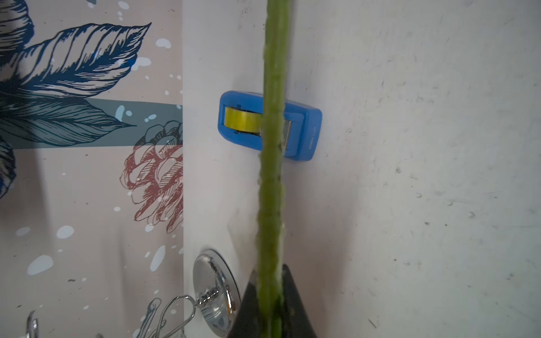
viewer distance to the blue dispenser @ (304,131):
18.0 centimeters.
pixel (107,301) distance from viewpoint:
43.7 centimeters.
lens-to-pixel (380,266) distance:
16.9 centimeters.
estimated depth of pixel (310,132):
18.5 centimeters.
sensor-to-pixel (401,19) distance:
14.2 centimeters.
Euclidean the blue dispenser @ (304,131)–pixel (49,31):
42.7 centimeters.
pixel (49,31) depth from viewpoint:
29.6 centimeters.
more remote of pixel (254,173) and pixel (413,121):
Pixel (254,173).
